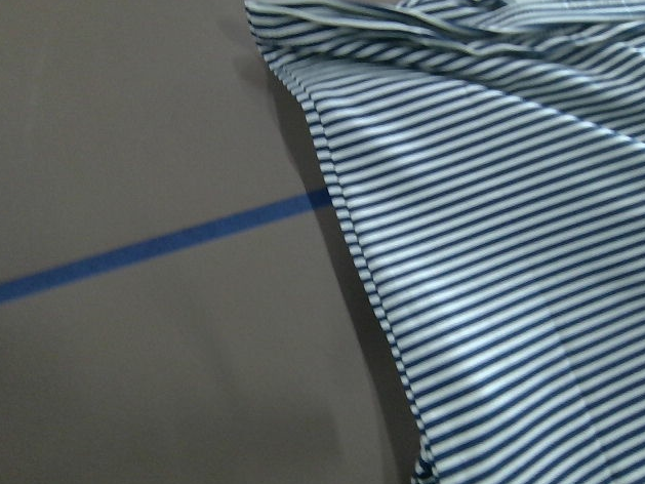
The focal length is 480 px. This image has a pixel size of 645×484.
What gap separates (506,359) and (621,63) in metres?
0.18

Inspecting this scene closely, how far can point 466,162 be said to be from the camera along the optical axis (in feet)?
0.80

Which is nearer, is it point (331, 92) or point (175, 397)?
point (175, 397)

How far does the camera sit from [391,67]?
0.837 ft

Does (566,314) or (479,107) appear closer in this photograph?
(566,314)

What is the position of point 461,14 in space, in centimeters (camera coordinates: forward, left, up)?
(26.2, -7.6, 12.5)

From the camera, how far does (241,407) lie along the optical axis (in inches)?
8.21

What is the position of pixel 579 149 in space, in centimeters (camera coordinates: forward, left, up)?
(24.8, -13.4, 4.8)

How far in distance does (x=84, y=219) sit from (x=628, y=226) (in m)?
0.27

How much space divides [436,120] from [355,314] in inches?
4.26

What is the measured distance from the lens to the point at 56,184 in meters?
0.23

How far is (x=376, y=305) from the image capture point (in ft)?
0.73

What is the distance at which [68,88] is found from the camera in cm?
24.5

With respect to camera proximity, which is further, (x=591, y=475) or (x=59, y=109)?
(x=59, y=109)

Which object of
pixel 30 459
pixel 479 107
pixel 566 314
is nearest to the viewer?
pixel 30 459

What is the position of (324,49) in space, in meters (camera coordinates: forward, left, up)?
(0.254, -0.001, 0.102)

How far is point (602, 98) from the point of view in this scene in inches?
10.13

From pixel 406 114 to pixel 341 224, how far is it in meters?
0.07

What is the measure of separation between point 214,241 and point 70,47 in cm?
13.3

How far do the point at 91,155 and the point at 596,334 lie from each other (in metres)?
0.26

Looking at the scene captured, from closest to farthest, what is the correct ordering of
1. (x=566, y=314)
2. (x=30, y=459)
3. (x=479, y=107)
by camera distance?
1. (x=30, y=459)
2. (x=566, y=314)
3. (x=479, y=107)

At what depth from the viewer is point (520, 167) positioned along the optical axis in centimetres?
24.5

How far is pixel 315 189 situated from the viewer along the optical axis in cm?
23.8
